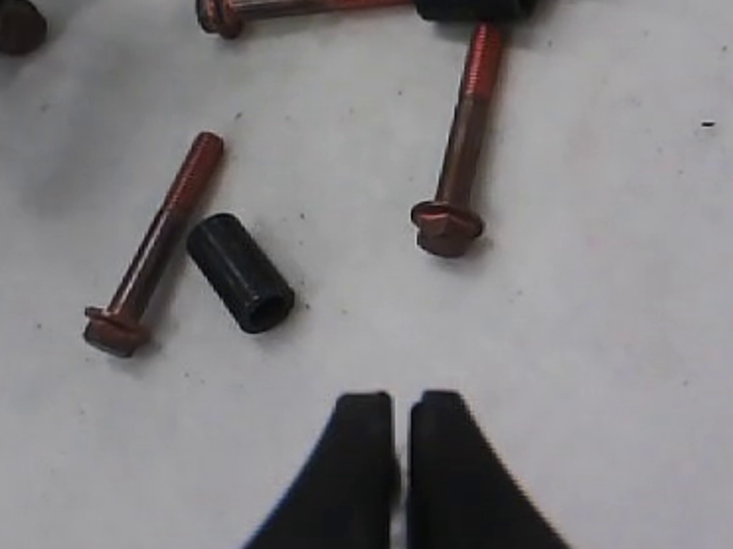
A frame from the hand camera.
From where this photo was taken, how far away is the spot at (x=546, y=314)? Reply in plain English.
Depth: 25 cm.
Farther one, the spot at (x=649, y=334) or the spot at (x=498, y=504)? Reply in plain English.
The spot at (x=649, y=334) is farther.
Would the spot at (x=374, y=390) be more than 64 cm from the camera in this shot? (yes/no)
no
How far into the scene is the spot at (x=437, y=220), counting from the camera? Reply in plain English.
Looks like 26 cm.
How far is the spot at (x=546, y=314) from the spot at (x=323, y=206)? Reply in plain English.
Around 8 cm, point to point.
